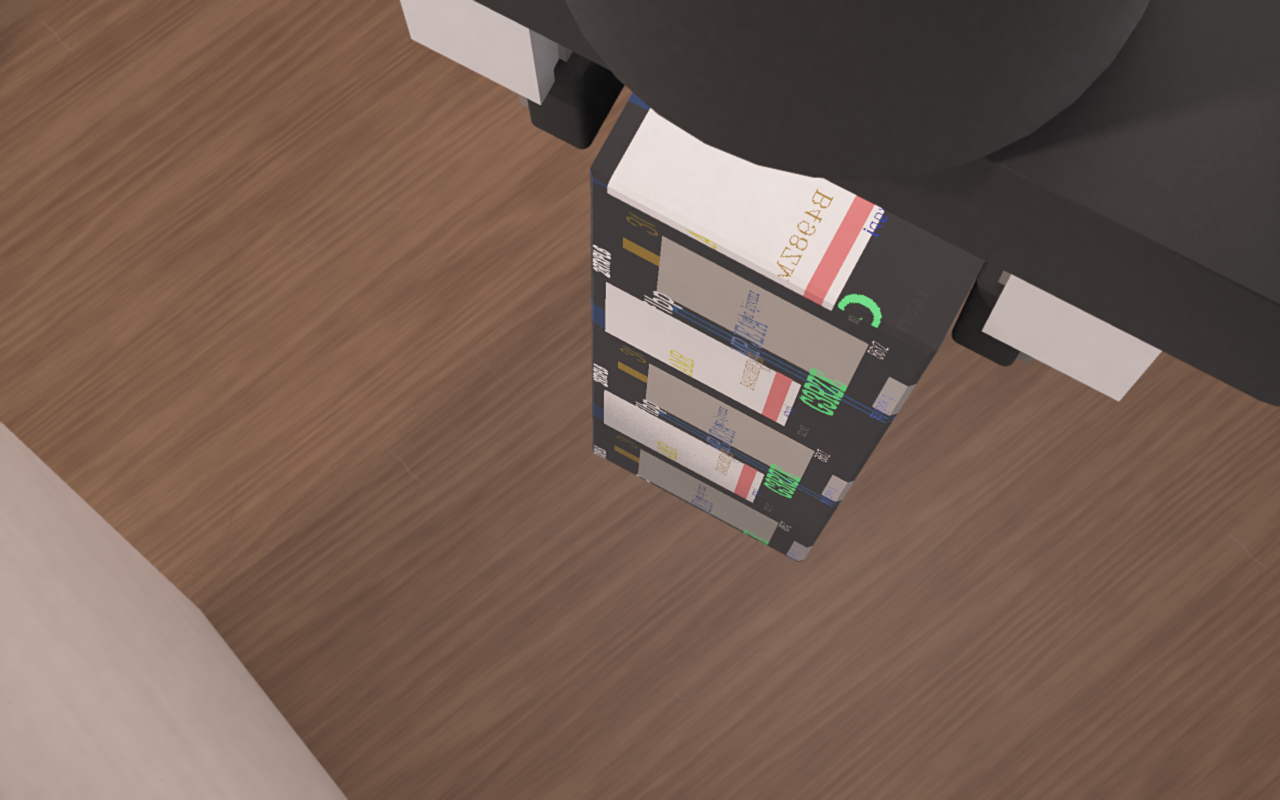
**What's the z-distance of the spot at pixel 1261,581 from the camera, in meters? Just the number.**
1.57

**What's the z-distance of the spot at pixel 623,175 from the camera, in meters? Just the number.**
0.29

**What's the z-distance of the spot at pixel 202,481 from the camera, in meters? Just the number.**
1.59

**What's the z-distance of the spot at pixel 749,252 from the camera, in meters? Just the number.**
0.29

**What's the z-distance of the spot at pixel 278,81 from the camera, in meters? Just the number.**
1.65

**What's the z-distance of the spot at pixel 282,577 from the camera, in meters? Just the number.**
1.57

**What's the z-distance of the spot at pixel 885,470 from the camera, in meters? Just the number.**
1.59

